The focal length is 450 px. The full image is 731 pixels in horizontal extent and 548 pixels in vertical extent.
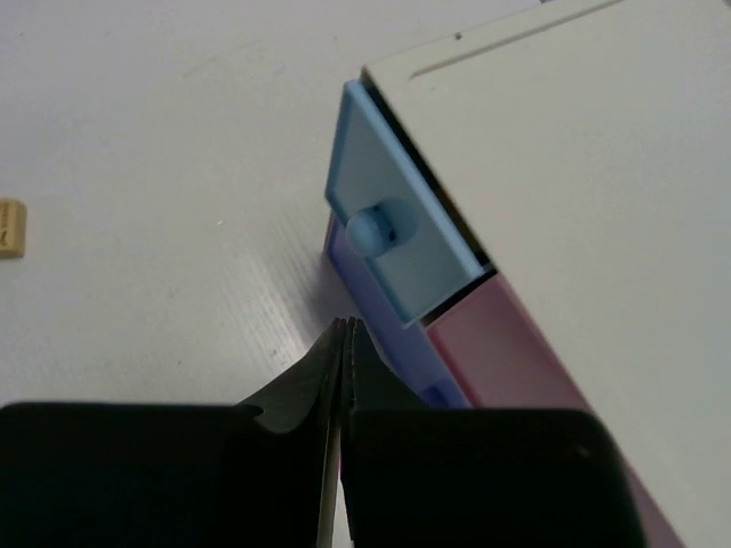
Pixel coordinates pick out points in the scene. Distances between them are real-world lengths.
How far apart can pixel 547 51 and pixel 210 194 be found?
0.694ft

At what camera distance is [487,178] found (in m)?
0.14

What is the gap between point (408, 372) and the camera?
10.10 inches

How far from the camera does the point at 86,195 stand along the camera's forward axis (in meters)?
0.27

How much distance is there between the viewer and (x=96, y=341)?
0.815ft

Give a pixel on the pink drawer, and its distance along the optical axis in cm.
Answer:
[503, 344], 14.5 cm

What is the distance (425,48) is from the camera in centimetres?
14.8

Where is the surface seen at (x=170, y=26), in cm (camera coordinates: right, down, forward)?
(-14.3, -18.7, 32.5)

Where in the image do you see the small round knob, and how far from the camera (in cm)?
[377, 226], 16.2 cm

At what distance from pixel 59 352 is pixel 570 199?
26.3 centimetres

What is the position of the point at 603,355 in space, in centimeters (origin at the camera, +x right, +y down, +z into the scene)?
(6.8, 2.1, 12.6)

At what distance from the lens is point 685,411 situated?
12.5 centimetres

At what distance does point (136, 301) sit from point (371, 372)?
21.0cm

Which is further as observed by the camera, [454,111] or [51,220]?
[51,220]

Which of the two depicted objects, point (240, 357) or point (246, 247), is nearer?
point (240, 357)

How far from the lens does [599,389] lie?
122 mm

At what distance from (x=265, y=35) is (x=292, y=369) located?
31.9 centimetres

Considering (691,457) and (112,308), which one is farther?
(112,308)

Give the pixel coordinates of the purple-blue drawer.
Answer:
(383, 344)

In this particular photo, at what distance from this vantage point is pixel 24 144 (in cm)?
27.7
